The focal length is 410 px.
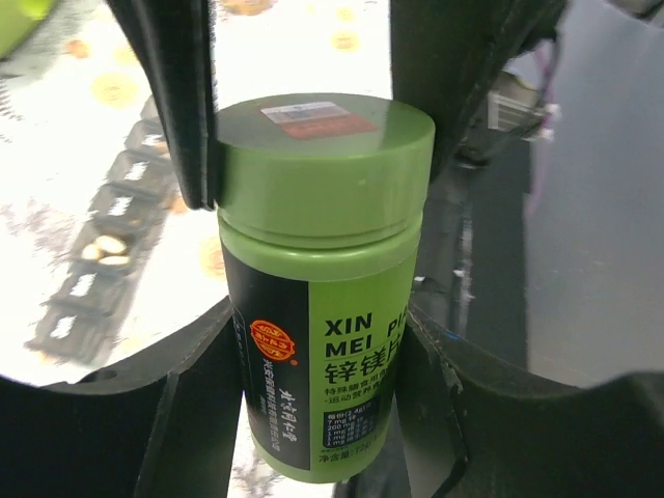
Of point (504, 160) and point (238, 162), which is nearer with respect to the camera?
point (238, 162)

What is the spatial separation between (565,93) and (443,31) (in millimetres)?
456

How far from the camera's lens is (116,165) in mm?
281

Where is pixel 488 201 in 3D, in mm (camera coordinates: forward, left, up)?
(361, -146, 45)

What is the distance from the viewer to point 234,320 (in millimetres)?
110

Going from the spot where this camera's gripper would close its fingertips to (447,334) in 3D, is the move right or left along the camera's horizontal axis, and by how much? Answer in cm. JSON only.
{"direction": "right", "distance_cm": 3.2}

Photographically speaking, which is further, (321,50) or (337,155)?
(321,50)

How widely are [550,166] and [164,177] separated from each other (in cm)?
35.3

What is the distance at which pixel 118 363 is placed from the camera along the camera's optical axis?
0.277 ft

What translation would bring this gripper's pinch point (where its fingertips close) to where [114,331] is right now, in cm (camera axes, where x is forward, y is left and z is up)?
(11.0, 13.3, -3.3)

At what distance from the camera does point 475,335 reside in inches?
12.04

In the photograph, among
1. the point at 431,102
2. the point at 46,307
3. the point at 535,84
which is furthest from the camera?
the point at 535,84

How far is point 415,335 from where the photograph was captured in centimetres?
10.3

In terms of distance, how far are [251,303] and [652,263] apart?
42.3 cm

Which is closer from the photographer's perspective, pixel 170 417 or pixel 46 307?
pixel 170 417

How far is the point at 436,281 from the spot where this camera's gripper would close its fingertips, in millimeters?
194

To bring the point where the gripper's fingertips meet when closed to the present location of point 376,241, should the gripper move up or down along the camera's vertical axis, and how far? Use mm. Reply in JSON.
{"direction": "up", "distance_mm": 20}

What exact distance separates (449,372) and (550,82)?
47.5 cm

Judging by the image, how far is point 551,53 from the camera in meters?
0.466

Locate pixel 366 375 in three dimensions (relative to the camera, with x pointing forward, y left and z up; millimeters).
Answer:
(103, -11, -31)

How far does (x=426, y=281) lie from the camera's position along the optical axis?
1.050 feet

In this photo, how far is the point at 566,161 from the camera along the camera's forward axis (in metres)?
0.403

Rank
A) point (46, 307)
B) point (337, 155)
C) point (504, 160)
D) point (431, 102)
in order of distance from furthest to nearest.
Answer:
point (504, 160)
point (46, 307)
point (431, 102)
point (337, 155)

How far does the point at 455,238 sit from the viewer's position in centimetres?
34.1

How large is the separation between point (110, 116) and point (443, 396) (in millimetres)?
339

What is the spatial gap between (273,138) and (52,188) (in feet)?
0.922

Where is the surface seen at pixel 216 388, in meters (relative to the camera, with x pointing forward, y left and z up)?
(0.102, 0.027, -0.034)
